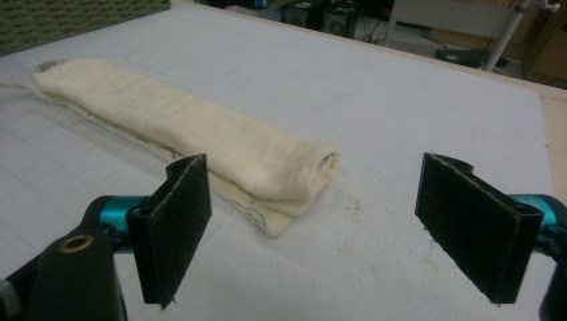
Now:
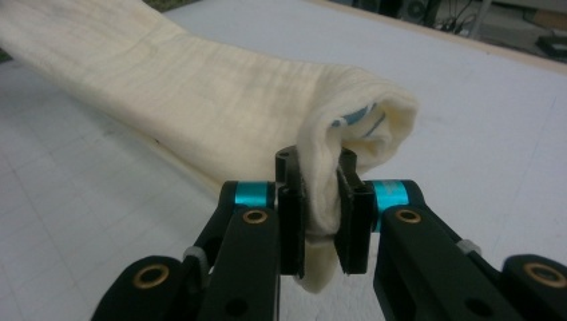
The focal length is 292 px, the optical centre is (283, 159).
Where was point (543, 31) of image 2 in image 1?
[439, 45]
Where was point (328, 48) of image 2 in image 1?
[261, 51]
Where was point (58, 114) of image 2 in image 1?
[24, 110]
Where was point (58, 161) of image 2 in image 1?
[36, 144]
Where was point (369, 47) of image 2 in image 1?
[294, 49]
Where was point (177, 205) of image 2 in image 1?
[153, 164]
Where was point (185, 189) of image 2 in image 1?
[158, 153]
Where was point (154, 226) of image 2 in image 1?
[137, 179]
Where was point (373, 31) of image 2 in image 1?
[297, 38]
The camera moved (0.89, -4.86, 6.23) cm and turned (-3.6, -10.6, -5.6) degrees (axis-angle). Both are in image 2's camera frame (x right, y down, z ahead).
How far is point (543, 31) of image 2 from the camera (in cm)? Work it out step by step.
Match in image 1: (439, 45)
Lens distortion: small
Without the rotation = (439, 45) rotated by (3.6, 10.6, 5.6) degrees = (537, 27)
Parallax in x = 537 - 543 = -6 px, too small to triangulate
Depth by eye ≈ 186.7 cm
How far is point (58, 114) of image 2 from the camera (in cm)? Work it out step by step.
Match in image 1: (24, 110)
Lens distortion: small
Without the rotation = (24, 110) rotated by (3.6, 10.6, 5.6) degrees = (111, 79)
Parallax in x = 111 - 58 = 53 px
Pixels from centre = 111 - 283 = -172 px
Depth = (focal length · move right - pixels from centre · move ahead) / parallax = (292 · 0.89 - (-172) · 6.23) / 53 = (259.88 - (-1071.56)) / 53 = 1331.44 / 53 = 25.1 cm
